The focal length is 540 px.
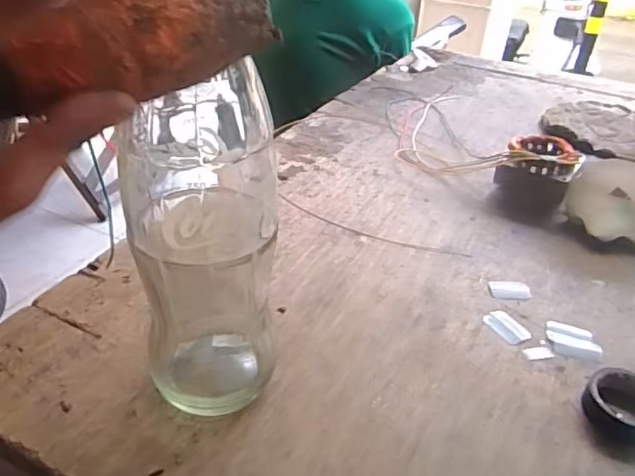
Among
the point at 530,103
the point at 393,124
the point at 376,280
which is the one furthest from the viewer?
the point at 530,103

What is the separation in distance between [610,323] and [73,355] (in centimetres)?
40.5

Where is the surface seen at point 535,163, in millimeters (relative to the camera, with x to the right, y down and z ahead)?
(224, -77, 560)

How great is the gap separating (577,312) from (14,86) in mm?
420

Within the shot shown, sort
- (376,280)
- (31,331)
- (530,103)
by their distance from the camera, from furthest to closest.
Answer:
1. (530,103)
2. (376,280)
3. (31,331)

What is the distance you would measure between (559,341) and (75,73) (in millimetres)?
373

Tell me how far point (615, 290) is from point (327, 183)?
0.974 feet

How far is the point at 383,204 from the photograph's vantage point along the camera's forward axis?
567mm

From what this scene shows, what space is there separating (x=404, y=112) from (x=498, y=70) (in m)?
0.312

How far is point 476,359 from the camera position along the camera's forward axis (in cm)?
39.0

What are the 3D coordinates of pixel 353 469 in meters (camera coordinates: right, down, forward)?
(0.021, 0.133, 0.313)

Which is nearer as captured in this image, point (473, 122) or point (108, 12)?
point (108, 12)

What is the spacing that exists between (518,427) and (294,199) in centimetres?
31.1

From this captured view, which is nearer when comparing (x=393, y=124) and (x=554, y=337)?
(x=554, y=337)

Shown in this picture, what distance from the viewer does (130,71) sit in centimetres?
17.9

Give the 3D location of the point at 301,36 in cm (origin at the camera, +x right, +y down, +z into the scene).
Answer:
(-3.2, -41.2, 110.9)

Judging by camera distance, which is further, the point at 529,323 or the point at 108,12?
the point at 529,323

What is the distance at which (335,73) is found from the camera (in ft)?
3.676

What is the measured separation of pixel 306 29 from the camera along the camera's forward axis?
1104 mm

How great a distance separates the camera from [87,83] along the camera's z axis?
0.579 feet

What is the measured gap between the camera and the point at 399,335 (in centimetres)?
40.6

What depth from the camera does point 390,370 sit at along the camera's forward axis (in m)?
0.377

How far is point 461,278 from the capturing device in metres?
0.468
